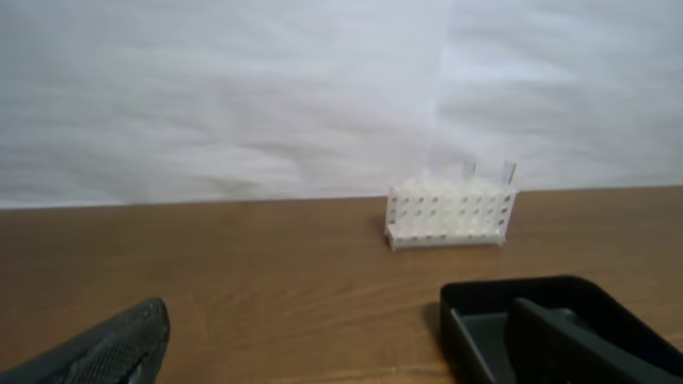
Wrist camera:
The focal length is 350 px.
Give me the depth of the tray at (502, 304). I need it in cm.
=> 39 centimetres from the camera.
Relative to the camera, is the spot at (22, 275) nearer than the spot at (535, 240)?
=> Yes.
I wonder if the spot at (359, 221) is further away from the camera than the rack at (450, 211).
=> Yes.
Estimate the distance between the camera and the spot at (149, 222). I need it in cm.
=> The spot at (149, 222) sits about 57 centimetres away.
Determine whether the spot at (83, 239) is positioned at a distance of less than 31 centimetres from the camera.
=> No.
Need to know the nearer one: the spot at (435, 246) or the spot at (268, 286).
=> The spot at (268, 286), I think.
